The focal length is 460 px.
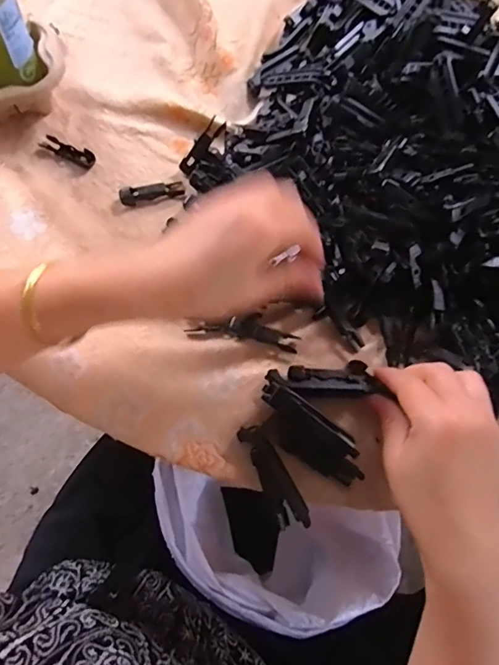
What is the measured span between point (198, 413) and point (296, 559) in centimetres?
44.7

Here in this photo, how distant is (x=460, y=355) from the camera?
338 mm

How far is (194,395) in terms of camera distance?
345mm

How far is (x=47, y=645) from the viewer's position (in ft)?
0.86

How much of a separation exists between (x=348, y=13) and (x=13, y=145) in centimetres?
34.8

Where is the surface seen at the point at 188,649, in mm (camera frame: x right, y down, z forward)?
(-57, 292, 423)

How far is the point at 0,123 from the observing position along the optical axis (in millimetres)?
439

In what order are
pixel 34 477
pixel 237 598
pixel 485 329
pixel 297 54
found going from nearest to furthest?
pixel 485 329
pixel 297 54
pixel 237 598
pixel 34 477

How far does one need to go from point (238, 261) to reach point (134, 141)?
239 millimetres

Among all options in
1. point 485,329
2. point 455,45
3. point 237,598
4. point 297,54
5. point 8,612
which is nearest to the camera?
point 8,612

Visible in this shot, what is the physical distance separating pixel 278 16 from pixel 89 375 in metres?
0.42

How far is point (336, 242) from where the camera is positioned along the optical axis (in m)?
0.36

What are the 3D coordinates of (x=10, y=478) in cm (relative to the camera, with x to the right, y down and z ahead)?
(-54.6, 33.3, 104.6)

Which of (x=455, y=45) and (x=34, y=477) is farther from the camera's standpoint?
(x=34, y=477)

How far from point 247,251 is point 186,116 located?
242 mm

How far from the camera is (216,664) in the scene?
41.4 centimetres

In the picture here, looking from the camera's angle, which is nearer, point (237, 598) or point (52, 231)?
point (52, 231)

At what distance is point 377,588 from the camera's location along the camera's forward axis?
0.54 metres

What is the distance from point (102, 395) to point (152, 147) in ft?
0.79

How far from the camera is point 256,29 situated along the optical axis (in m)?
0.48

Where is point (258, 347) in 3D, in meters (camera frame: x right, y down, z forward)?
(0.007, 0.012, 0.357)

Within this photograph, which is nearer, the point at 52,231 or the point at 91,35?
the point at 52,231

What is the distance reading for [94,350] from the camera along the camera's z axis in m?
0.36
